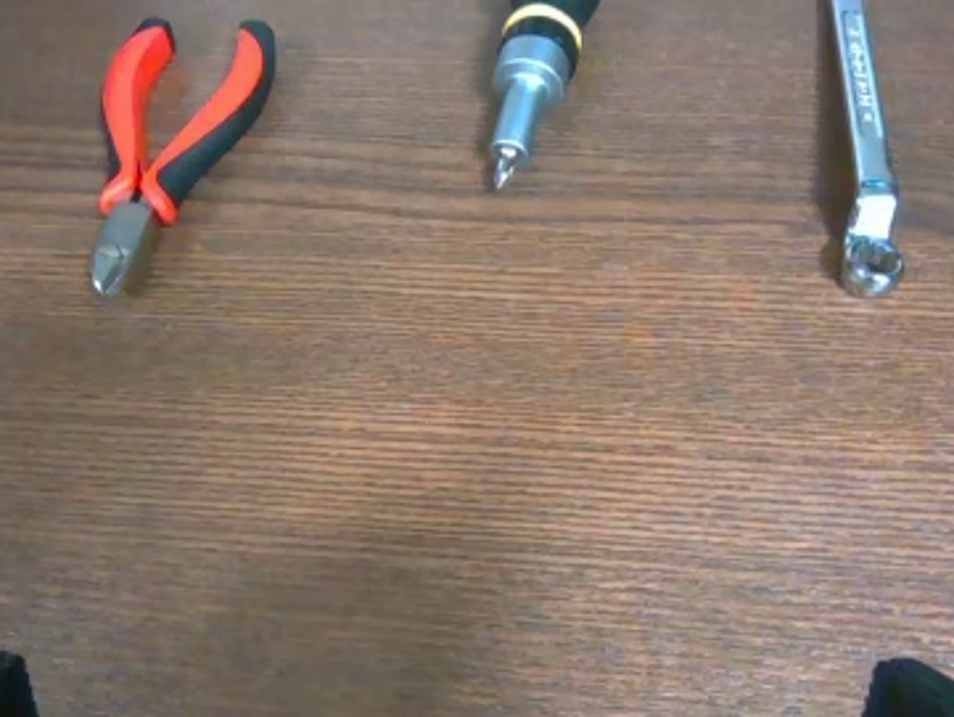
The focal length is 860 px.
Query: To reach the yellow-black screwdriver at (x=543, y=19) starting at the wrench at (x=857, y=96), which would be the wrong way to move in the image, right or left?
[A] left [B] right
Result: B
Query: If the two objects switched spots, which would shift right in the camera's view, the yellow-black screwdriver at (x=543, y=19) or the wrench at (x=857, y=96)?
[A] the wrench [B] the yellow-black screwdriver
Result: B
